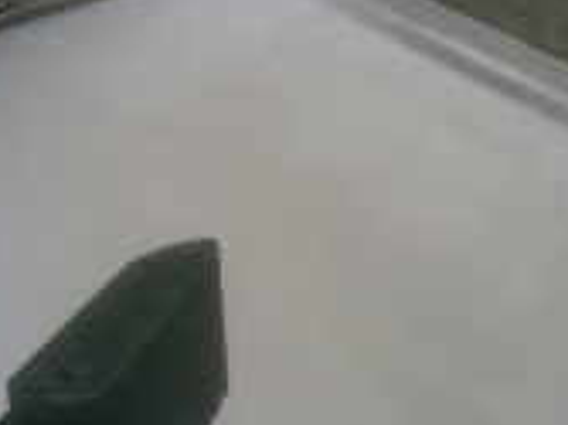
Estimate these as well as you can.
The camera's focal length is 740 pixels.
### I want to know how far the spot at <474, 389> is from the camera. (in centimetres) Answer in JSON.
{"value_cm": 18}

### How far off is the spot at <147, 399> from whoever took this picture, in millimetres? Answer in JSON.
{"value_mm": 76}

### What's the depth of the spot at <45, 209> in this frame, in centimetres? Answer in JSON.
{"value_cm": 25}

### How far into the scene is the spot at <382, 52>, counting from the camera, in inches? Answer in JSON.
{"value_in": 11}

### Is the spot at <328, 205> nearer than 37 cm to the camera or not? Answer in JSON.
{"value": true}

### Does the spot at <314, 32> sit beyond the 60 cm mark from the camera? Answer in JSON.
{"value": false}

